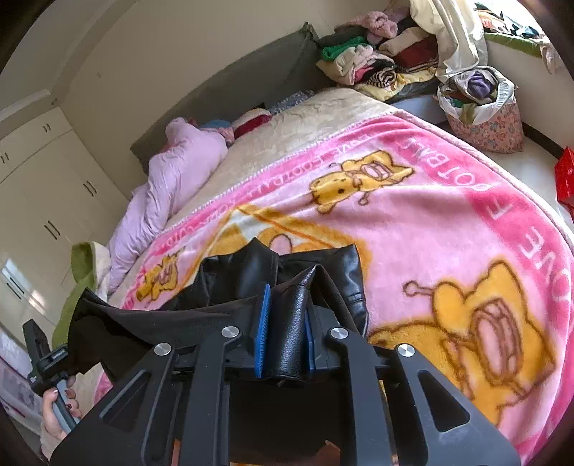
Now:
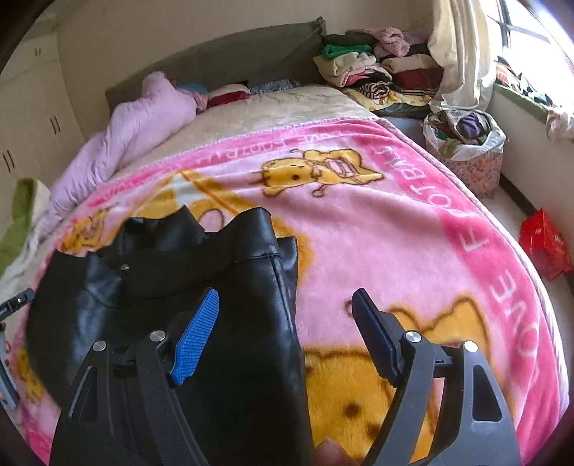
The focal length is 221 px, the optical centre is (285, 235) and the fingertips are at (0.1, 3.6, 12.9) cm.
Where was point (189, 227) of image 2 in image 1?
[265, 255]
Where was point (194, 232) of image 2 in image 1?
[271, 258]
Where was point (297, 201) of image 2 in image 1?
[348, 213]
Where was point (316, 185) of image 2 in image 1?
[360, 194]
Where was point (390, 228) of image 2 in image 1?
[427, 217]
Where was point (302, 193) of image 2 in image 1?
[350, 205]
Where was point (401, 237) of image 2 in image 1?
[438, 221]
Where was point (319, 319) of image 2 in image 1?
[385, 303]
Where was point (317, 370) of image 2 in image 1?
[390, 341]
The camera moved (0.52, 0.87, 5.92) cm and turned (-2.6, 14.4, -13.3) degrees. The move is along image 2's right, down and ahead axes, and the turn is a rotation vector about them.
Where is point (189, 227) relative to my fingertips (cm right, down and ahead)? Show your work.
Match in image 1: (265, 255)
Lens distortion: too large to triangulate
Depth by eye: about 27.9 cm
Right of the camera: about -13.0 cm
Down from the camera: about -1.1 cm
From the fingertips = (right, down, depth) - fingertips = (-13.0, -1.1, 27.9) - (0.1, 3.6, 12.9) = (-13.1, -4.7, 15.0) cm
If I closed now, would that point be between the fingertips? no
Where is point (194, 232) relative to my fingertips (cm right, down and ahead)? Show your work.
Match in image 1: (271, 258)
Lens distortion: too large to triangulate
Depth by eye: about 27.4 cm
Right of the camera: about -11.9 cm
Down from the camera: about -0.4 cm
From the fingertips = (right, down, depth) - fingertips = (-11.9, -0.4, 27.4) - (0.1, 3.6, 12.9) = (-12.0, -4.0, 14.5) cm
If I closed now, would that point be between the fingertips? no
